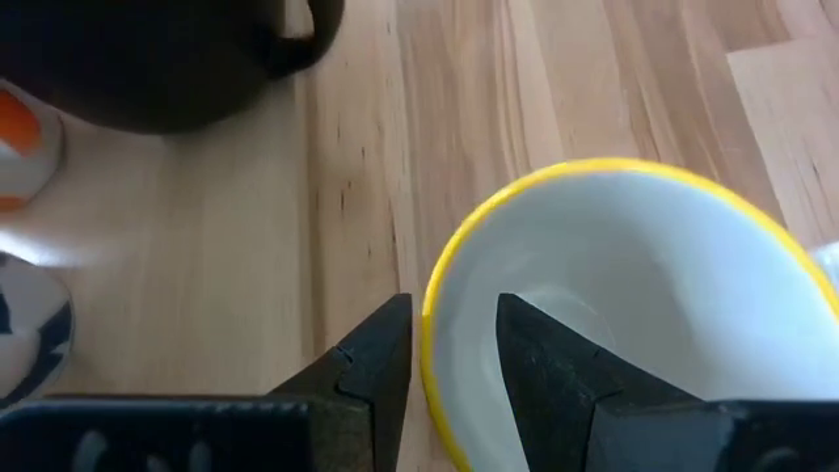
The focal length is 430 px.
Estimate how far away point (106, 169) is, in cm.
18.8
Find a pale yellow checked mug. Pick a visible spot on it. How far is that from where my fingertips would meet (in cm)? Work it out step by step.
Where the fingertips would meet: pixel (461, 314), depth ≈ 11.0 cm
Pale yellow checked mug: pixel (643, 255), depth ≈ 11.0 cm
Ahead = object depth - fingertip depth = 11.0 - 11.0 = 0.0 cm
Right of the fingertips ≈ 4.7 cm
Down from the fingertips ≈ -1.5 cm
Distance = √(ahead² + right² + down²) = √(0.0² + 4.7² + (-1.5)²) = 4.9 cm
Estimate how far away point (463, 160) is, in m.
0.215
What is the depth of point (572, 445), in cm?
6.7
